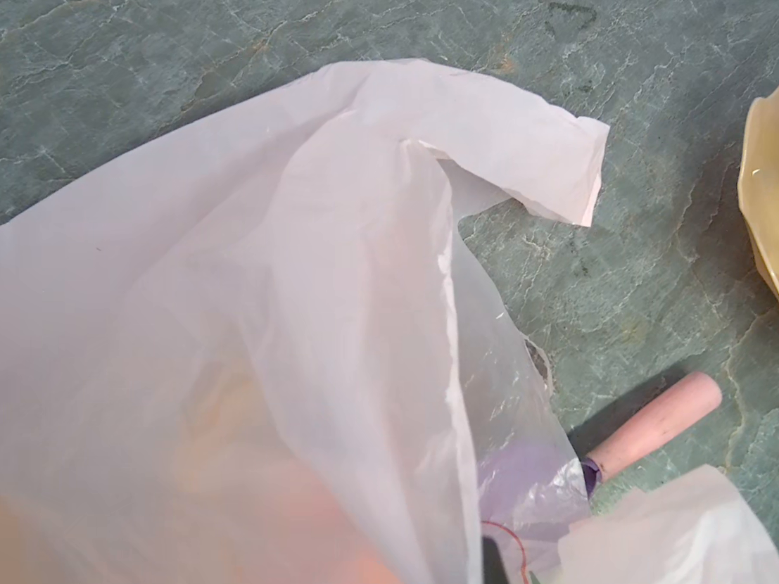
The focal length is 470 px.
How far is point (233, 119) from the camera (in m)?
0.304
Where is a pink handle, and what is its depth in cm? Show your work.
Location: (689, 400)
Opposite edges: (596, 467), (714, 382)
Size in pixels = √((714 - 596)² + (467 - 382)²) = 145 px
Physical size ≈ 9.3 cm
Depth = focal length · physical size / size in pixels = 470 · 9.3 / 145 = 30.1 cm
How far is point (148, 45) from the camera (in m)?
0.319
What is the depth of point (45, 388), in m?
0.254
